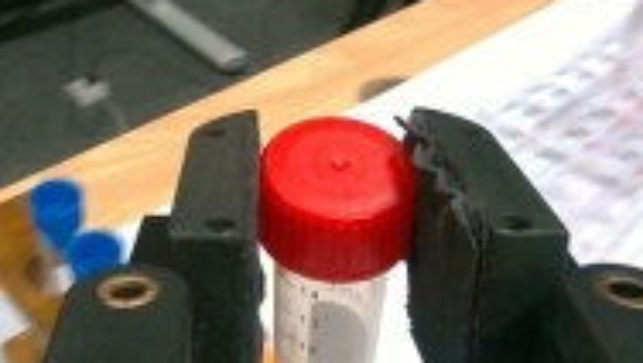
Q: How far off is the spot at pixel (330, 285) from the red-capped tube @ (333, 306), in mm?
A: 4 millimeters
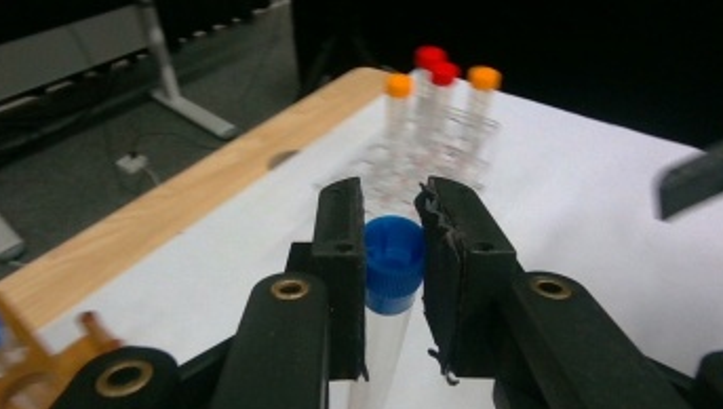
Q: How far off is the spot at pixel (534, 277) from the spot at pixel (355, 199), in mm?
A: 37 millimeters
